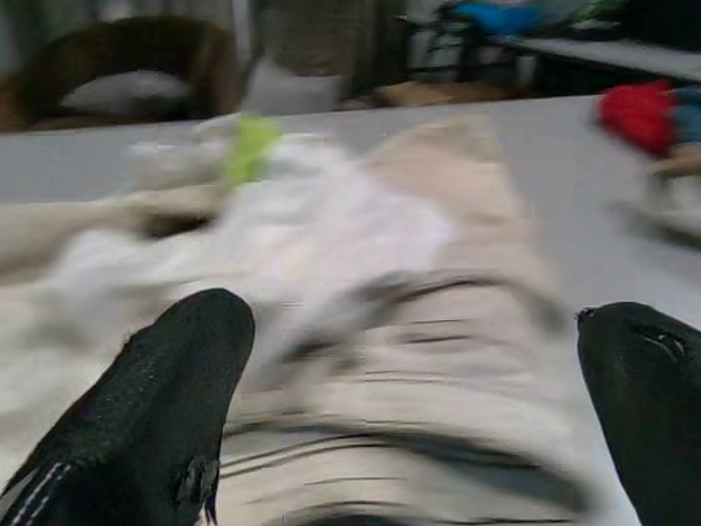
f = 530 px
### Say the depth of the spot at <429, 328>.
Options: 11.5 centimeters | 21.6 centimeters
21.6 centimeters

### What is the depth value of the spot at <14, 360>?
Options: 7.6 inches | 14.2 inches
7.6 inches

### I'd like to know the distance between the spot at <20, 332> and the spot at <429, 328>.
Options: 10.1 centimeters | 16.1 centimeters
16.1 centimeters

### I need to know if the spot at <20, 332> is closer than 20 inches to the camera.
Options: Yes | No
Yes

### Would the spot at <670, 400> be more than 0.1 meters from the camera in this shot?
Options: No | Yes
No

